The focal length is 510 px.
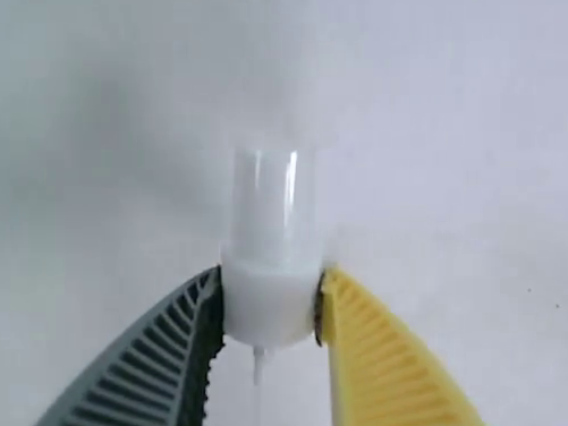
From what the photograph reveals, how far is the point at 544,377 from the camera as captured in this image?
0.180m

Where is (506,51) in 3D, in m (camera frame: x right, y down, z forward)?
(0.067, -0.049, 0.154)

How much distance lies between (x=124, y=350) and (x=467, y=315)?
120mm

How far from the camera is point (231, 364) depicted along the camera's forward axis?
0.586 feet

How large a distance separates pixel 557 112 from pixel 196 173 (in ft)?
0.373

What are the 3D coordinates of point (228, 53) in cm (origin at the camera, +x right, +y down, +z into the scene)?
(-1.7, -4.8, 15.4)

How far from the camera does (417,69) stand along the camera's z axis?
155mm

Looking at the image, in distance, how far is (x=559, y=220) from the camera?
0.167 meters

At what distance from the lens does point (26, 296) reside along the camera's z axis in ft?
0.565

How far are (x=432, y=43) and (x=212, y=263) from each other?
0.320 feet

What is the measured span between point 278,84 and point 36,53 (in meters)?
0.073

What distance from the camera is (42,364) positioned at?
178 mm

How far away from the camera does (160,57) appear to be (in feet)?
0.507

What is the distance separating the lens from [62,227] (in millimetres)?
167

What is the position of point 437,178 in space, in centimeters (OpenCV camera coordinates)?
(4.9, -1.1, 16.3)

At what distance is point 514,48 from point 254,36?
0.078 m

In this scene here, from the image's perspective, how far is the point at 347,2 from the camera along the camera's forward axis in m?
0.151

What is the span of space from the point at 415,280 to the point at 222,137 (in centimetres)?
7.9
